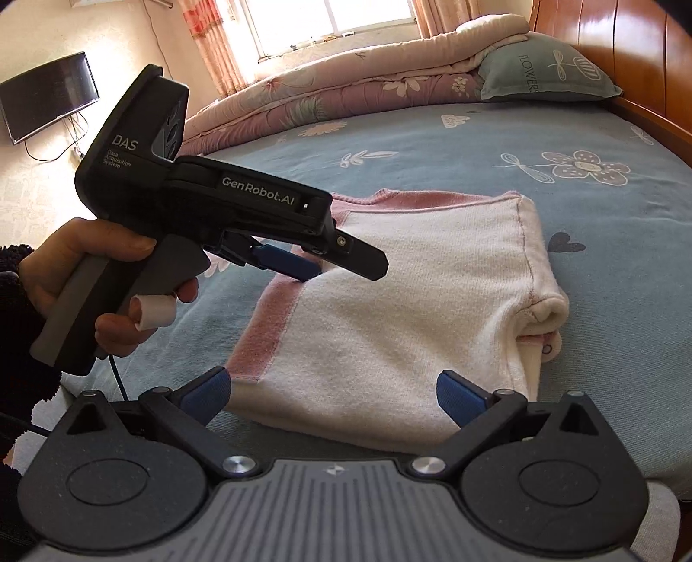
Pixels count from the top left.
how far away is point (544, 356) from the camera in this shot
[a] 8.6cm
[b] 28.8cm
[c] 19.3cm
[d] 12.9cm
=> [c]
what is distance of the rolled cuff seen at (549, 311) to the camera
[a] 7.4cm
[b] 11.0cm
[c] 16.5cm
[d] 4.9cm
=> [c]
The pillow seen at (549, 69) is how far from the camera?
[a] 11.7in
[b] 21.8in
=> [b]
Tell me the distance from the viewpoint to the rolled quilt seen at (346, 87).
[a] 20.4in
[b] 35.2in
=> [b]
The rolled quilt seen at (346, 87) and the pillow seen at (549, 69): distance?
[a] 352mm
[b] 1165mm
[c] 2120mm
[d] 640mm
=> [d]
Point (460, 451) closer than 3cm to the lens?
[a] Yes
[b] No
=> [b]
